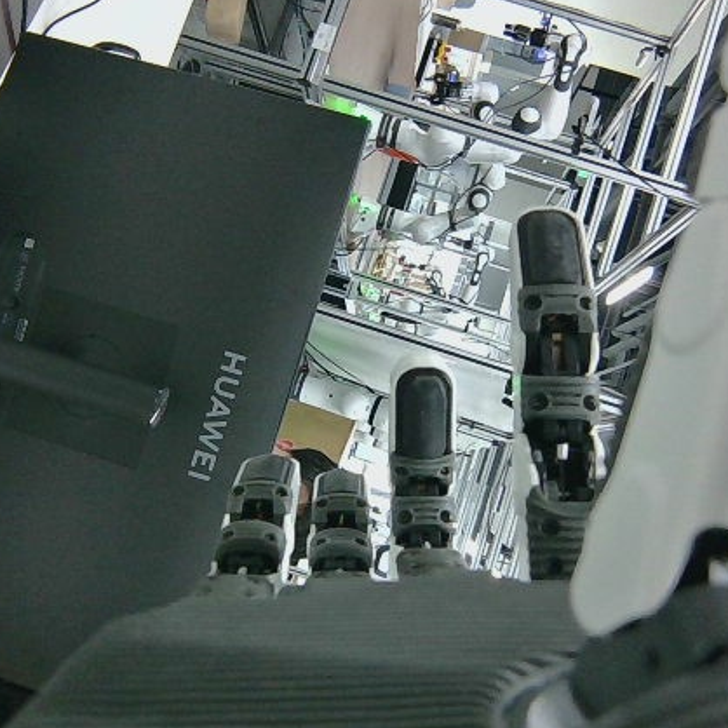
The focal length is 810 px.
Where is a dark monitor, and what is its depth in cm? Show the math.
Position in the image: (175, 199)
Edges: (9, 680), (192, 77)
Apparent size = √((192 − 9)² + (680 − 77)²) = 630 px
True size ≈ 51.9 cm
Depth = focal length × true size / apparent size = 810 × 51.9 / 630 = 66.7 cm
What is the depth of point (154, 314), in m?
0.654
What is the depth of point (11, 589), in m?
0.660
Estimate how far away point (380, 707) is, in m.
0.074
